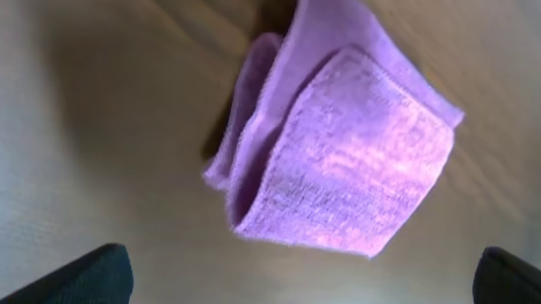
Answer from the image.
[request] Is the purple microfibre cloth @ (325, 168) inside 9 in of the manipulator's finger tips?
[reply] Yes.
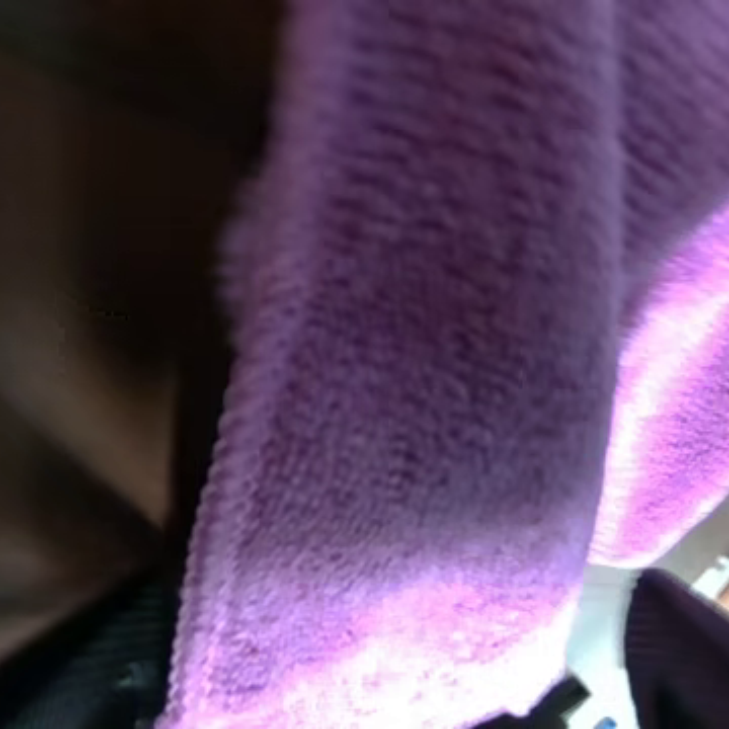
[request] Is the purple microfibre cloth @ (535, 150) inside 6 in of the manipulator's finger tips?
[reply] Yes.
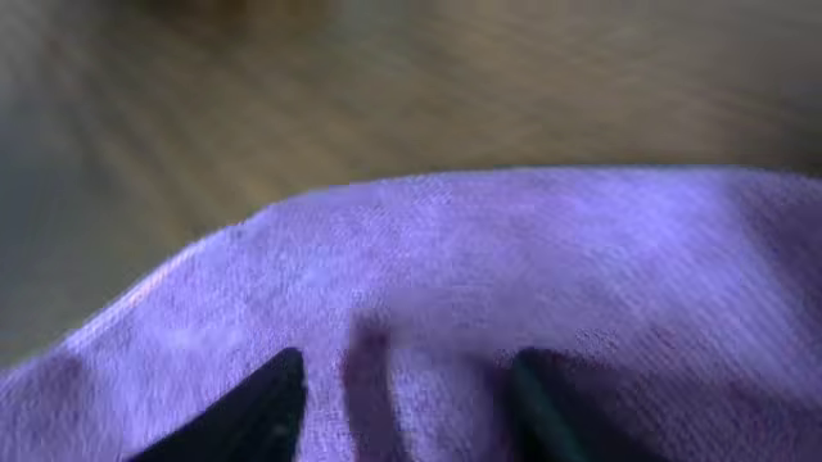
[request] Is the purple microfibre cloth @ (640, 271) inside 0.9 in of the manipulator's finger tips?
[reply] No.
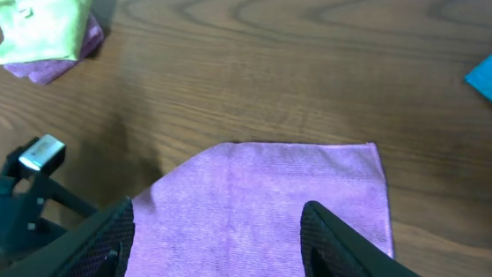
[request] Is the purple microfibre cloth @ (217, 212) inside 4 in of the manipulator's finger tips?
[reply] No.
